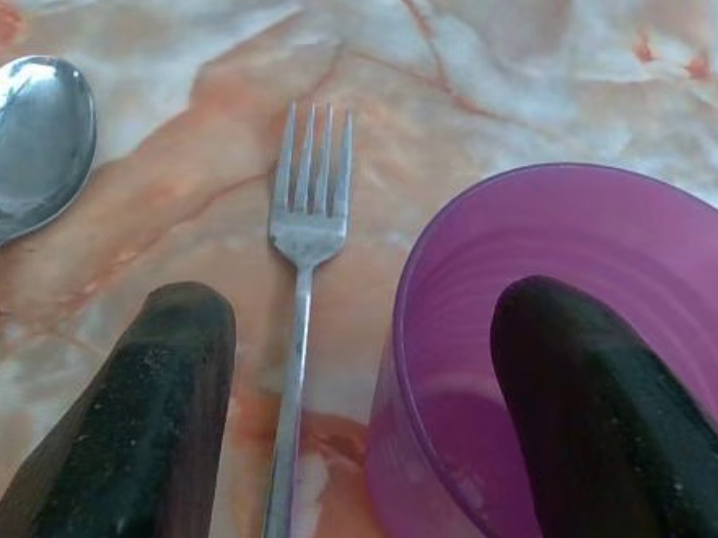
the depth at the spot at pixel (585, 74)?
10.6 inches

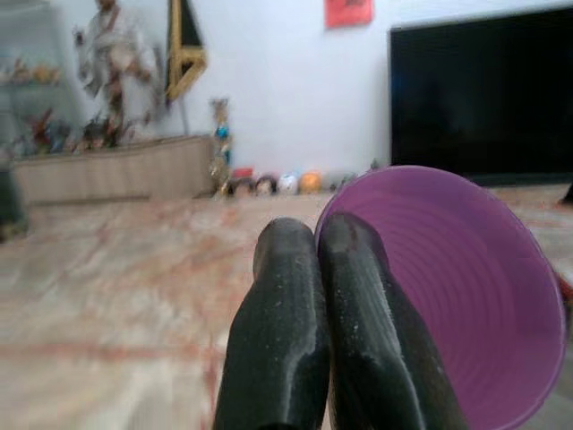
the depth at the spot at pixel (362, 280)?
2.7 inches

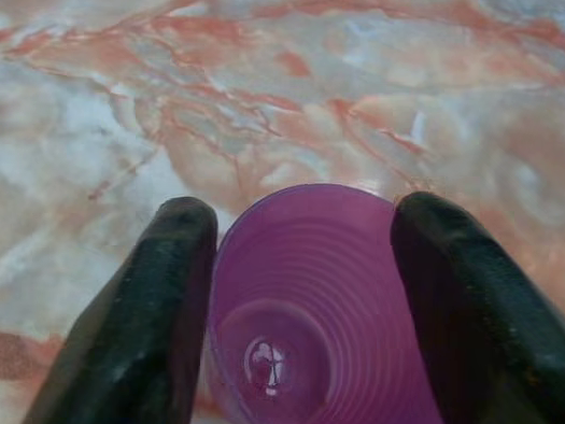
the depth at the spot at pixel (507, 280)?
2.6 inches

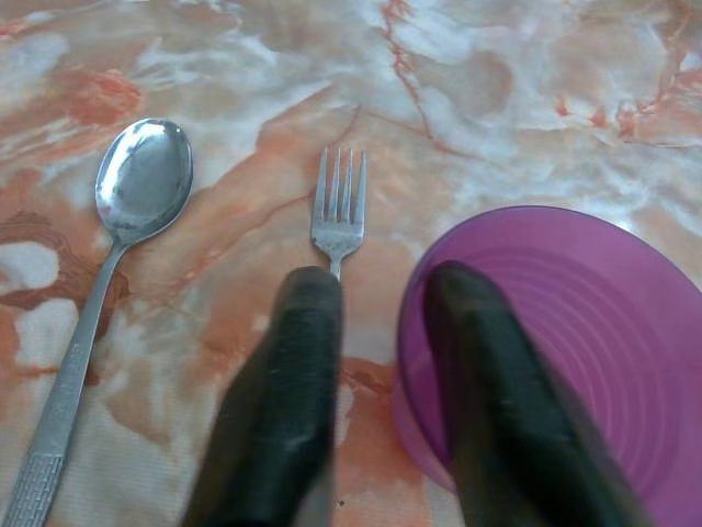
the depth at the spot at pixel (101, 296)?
6.9 inches

